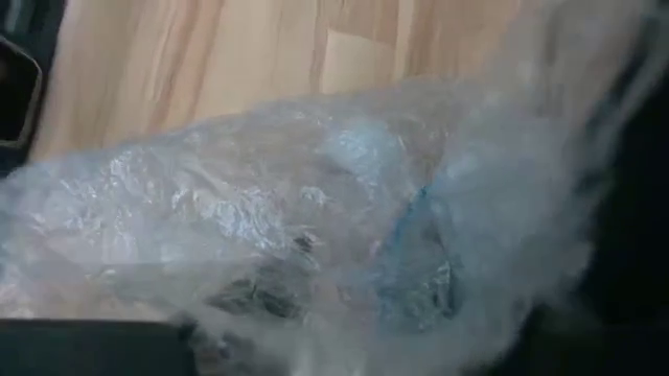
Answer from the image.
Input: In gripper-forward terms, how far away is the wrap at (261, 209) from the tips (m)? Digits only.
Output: 0.067
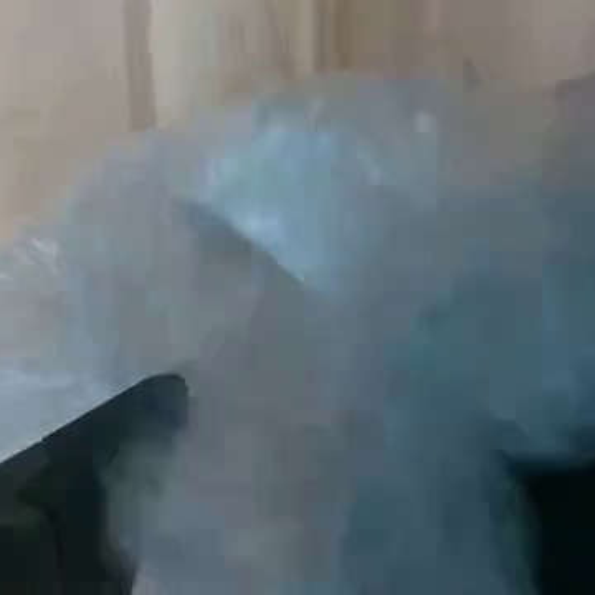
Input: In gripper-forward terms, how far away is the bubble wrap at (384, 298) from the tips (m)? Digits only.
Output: 0.033
